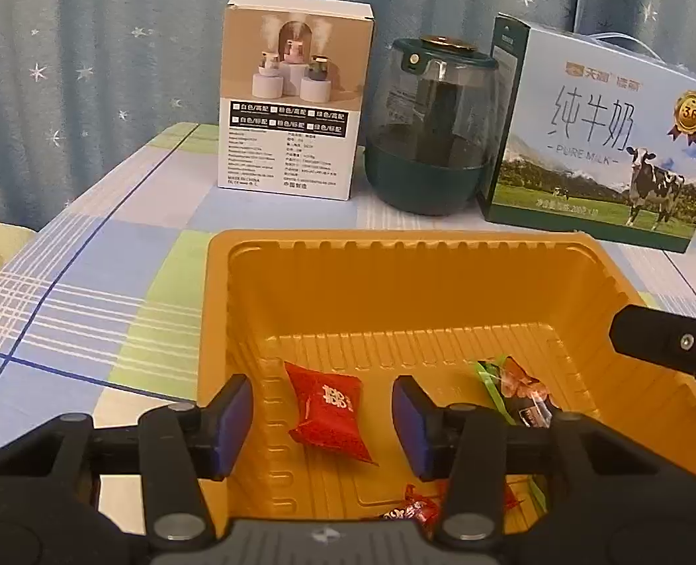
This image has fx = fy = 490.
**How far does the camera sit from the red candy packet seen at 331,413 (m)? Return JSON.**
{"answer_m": 0.244}

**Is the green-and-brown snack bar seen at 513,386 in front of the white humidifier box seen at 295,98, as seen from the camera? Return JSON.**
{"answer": true}

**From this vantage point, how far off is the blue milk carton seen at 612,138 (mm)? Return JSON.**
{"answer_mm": 433}

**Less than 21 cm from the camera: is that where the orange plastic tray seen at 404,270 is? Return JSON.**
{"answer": false}

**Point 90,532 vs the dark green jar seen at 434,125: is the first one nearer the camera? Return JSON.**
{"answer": true}

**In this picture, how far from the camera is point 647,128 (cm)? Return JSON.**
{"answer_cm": 42.3}

